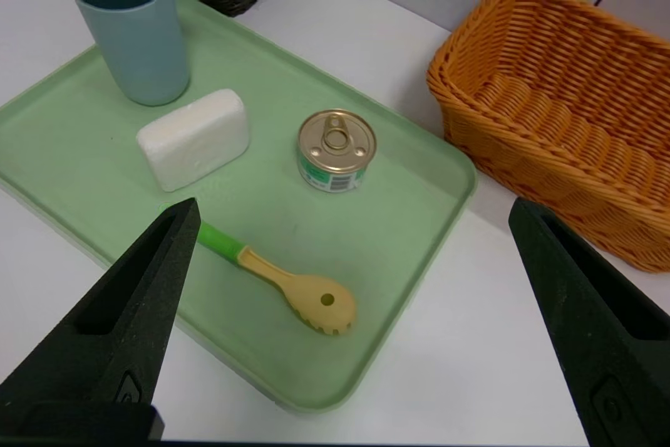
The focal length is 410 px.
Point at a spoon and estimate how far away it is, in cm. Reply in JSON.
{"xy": [319, 298], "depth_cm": 29.3}
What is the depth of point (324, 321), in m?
0.29
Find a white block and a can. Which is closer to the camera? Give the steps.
White block: at (193, 140), depth ≈ 30.7 cm
Can: at (335, 133), depth ≈ 34.4 cm
Comparison: 30.7 < 34.4
Closer to the camera: white block
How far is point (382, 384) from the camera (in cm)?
29.1
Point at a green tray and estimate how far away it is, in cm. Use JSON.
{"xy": [54, 148], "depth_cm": 35.1}
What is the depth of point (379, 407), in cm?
28.3
